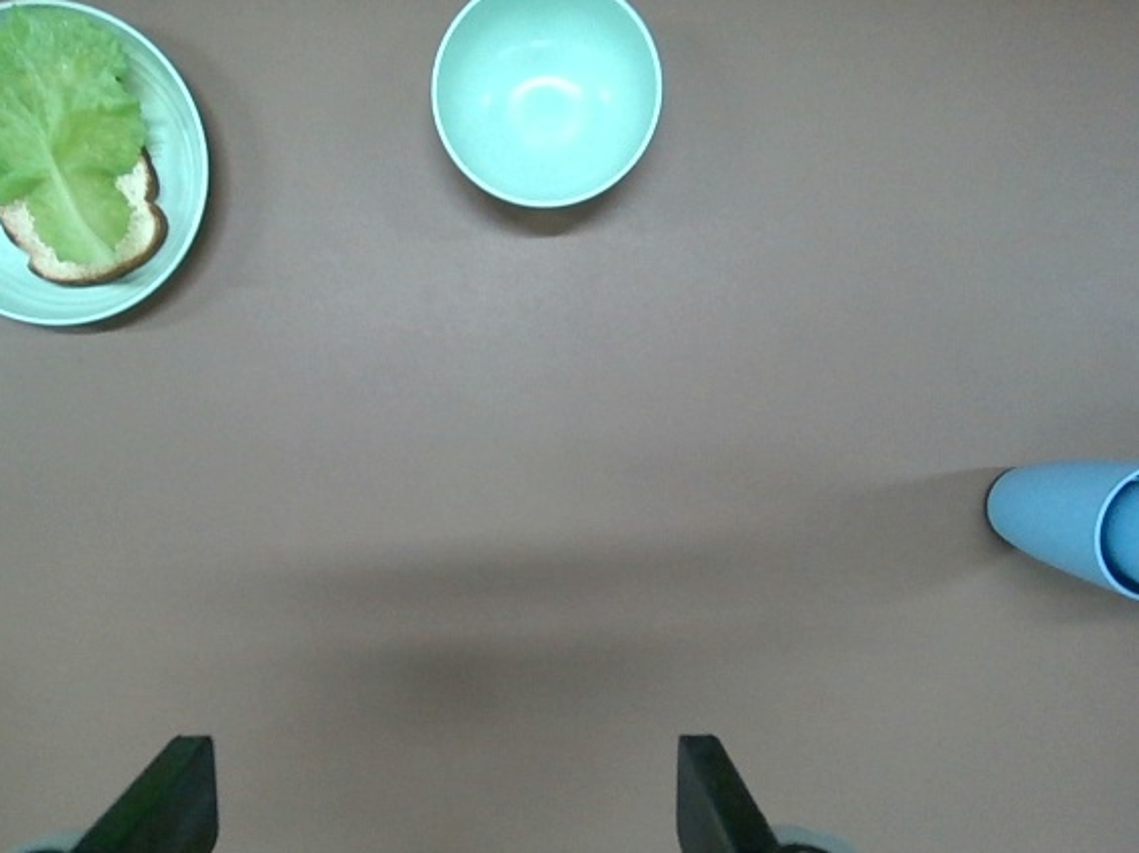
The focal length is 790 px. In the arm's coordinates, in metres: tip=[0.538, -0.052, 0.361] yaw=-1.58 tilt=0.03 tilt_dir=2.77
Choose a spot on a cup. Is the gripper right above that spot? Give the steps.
Cup: at (1069, 510)
Spot straight below the gripper: (489, 486)
Offset right in the image ≈ 0.333 m
Offset up in the image ≈ -0.006 m
Image right, in the arm's axes = (cos(yaw), sin(yaw)) = (cos(-1.58), sin(-1.58)) = (-0.009, -1.000)
Image up, in the arm's axes = (-sin(yaw), cos(yaw)) = (1.000, -0.009)
Move = offset right · image right + offset up · image up = 0.333 · (-0.009, -1.000) + (-0.006) · (1.000, -0.009) = (-0.009, -0.333) m
Target = tip + move = (0.538, -0.052) + (-0.009, -0.333) = (0.529, -0.385) m
Distance to move = √((-0.009)² + (-0.333)²) = 0.333 m
Lined up (within 0.02 m)? 0.333 ≥ 0.02, so no
